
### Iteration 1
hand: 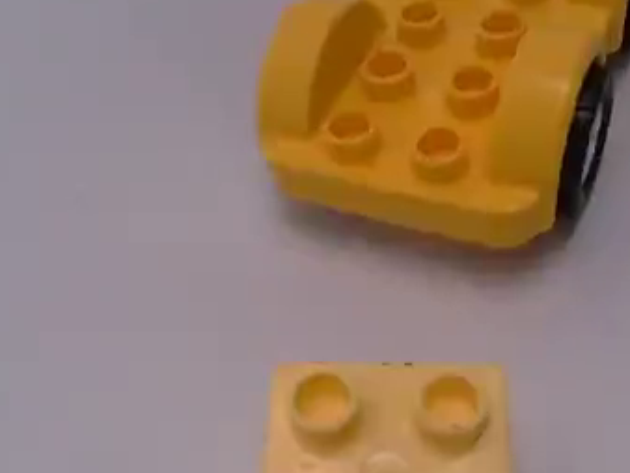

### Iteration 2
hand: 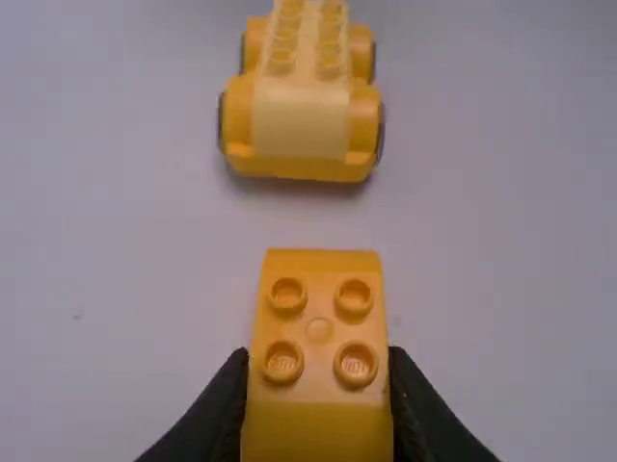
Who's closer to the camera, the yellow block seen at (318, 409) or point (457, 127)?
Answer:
yellow block seen at (318, 409)
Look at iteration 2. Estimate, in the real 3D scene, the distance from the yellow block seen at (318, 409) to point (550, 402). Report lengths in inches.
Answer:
2.8
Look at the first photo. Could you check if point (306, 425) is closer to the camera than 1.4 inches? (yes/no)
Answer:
No
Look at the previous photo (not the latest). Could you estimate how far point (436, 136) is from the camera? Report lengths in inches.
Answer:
4.9
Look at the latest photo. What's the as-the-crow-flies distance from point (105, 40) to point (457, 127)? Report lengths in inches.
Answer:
7.6
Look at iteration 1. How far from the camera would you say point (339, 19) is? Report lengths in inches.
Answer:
5.3
